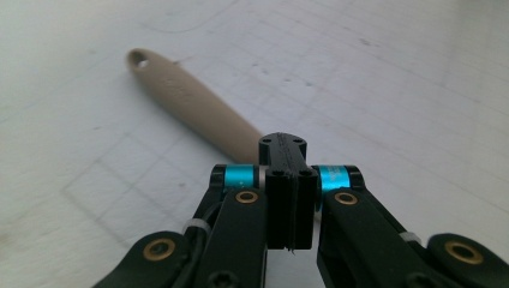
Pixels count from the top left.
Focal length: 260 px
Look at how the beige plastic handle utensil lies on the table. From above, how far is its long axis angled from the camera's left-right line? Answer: 43 deg
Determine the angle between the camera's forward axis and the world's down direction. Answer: 33 deg
